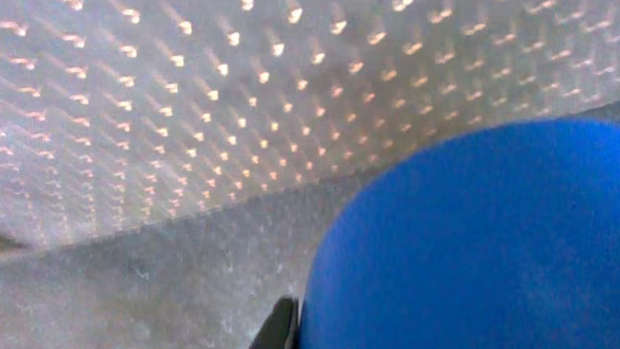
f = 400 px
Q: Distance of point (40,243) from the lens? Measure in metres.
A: 0.296 metres from the camera.
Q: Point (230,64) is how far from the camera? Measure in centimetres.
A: Somewhere near 17.5 centimetres.
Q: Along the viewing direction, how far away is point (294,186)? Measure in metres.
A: About 0.240 metres.
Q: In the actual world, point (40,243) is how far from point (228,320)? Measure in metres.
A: Just about 0.165 metres.
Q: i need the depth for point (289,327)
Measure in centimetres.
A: I'd estimate 8.2 centimetres.
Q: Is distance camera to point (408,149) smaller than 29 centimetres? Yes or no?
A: yes
